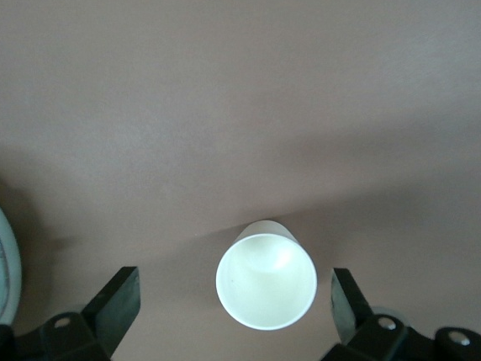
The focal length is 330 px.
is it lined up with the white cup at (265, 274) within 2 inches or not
no
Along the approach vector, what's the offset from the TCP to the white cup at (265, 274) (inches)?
Close to 6 inches.
